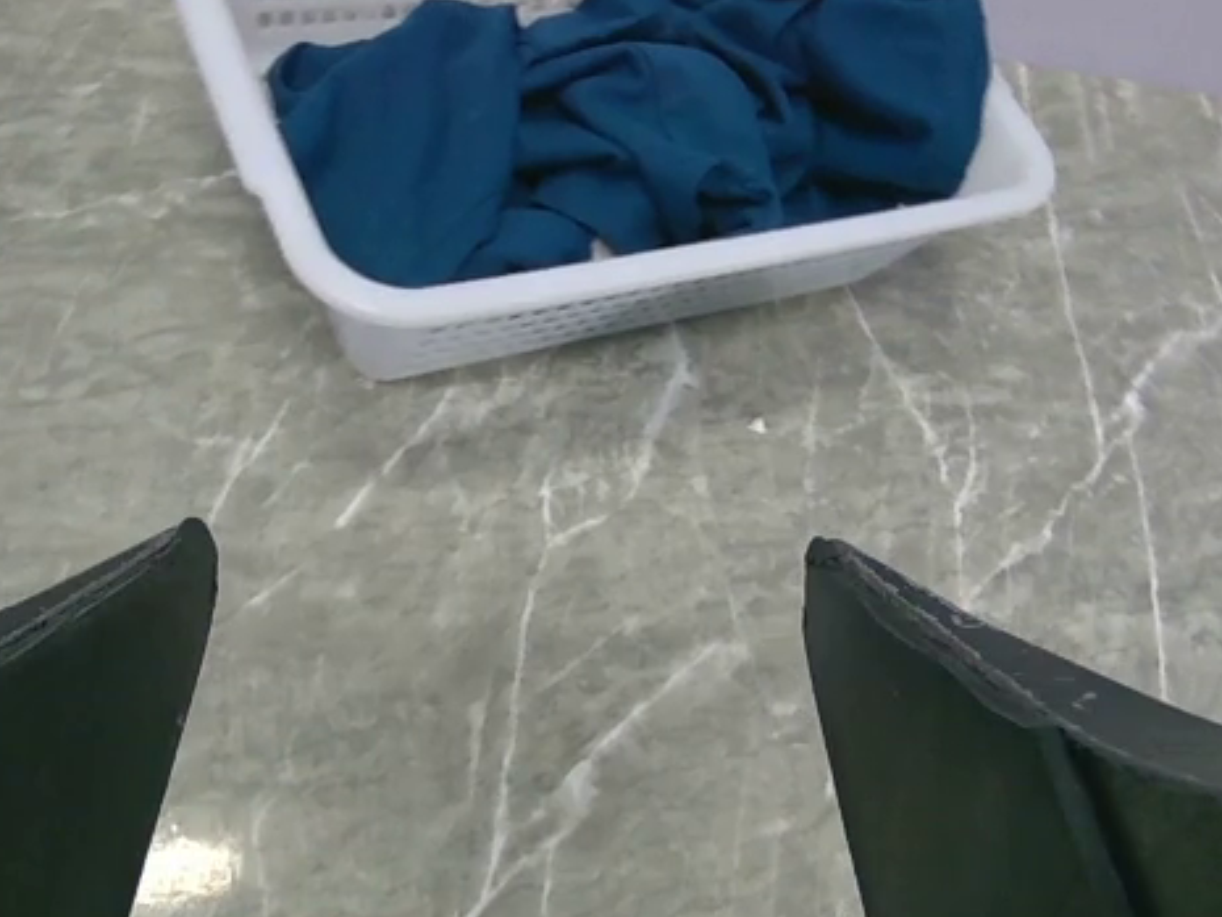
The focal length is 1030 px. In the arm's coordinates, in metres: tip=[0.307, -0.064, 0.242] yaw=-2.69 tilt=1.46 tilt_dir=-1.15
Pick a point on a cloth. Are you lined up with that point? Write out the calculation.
Cloth: pixel (702, 101)
Spot straight below the gripper: (335, 857)
Error right in the image ≈ 0.122 m
Error up in the image ≈ 0.325 m
Image right, in the arm's axes = (cos(yaw), sin(yaw)) = (cos(-2.69), sin(-2.69)) = (-0.900, -0.436)
Image up, in the arm's axes = (-sin(yaw), cos(yaw)) = (0.436, -0.900)
Move = error right * image right + error up * image up = 0.122 * (-0.900, -0.436) + 0.325 * (0.436, -0.900) = (0.032, -0.346) m
Goal = tip + move = (0.307, -0.064) + (0.032, -0.346) = (0.339, -0.410) m
Distance to move = sqrt(0.032^2 + (-0.346)^2) = 0.347 m
Lined up (within 0.02 m)? 0.347 >= 0.02, so no
